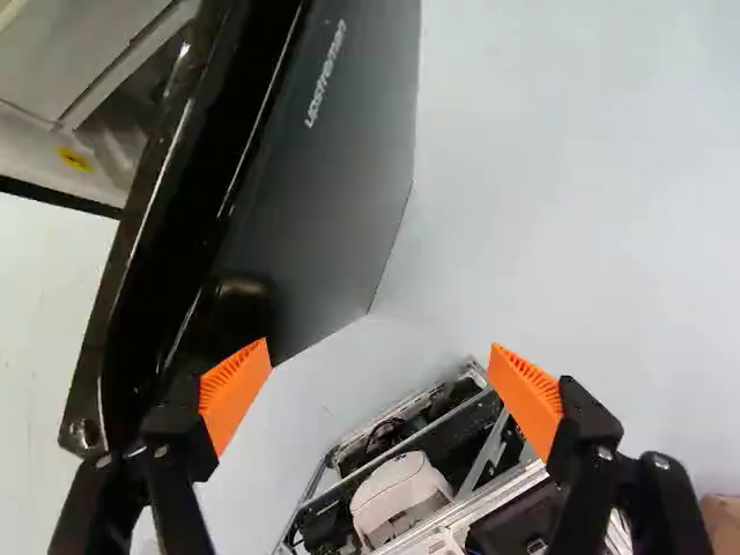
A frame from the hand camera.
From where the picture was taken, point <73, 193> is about 28.6 cm away.
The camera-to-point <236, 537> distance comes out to 92.2 cm.
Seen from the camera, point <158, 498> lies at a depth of 8.6 cm.
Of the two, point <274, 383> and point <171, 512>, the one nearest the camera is point <171, 512>.
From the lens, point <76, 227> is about 102.0 cm away.
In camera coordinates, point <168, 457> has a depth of 10.0 cm.
